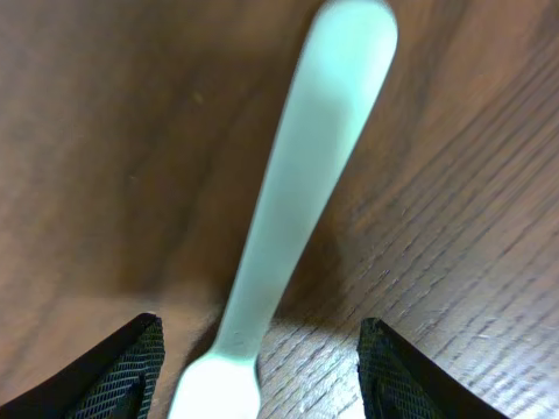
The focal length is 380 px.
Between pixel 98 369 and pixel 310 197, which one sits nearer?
pixel 98 369

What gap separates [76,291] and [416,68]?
0.126 metres

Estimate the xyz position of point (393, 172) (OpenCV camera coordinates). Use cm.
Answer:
(3.1, -1.0, 10.6)

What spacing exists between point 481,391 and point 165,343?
0.312 ft

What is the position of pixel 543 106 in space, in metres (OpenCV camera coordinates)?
(0.068, -0.026, 0.100)

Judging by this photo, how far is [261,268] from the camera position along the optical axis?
0.112 m

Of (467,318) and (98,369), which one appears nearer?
(98,369)

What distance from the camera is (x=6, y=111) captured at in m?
0.121

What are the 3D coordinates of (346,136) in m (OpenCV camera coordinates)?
(0.018, -0.020, 0.104)

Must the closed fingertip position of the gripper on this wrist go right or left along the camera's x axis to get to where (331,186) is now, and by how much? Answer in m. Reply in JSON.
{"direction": "right", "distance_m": 0.020}

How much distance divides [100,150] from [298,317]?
81 millimetres

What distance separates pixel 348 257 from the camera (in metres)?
0.110

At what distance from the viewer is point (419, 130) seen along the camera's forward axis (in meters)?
0.104

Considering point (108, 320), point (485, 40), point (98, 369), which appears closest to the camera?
point (98, 369)

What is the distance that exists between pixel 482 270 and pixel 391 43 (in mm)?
66

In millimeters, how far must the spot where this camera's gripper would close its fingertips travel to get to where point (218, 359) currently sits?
28

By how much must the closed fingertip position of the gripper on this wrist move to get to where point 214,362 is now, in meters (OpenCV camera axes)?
(-0.015, 0.013, 0.022)

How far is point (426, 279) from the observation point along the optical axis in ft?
0.355

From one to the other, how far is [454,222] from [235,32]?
0.082m

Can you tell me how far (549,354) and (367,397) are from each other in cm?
5.2

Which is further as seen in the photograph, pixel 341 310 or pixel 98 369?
pixel 341 310

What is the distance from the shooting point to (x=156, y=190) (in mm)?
117

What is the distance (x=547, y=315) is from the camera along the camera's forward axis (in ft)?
0.344

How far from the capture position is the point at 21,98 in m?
0.120

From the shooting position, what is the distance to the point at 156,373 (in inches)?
4.02

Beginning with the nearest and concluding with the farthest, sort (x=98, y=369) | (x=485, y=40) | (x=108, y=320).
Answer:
(x=98, y=369)
(x=485, y=40)
(x=108, y=320)

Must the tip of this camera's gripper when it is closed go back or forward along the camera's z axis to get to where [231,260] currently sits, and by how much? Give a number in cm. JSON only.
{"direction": "forward", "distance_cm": 2.1}
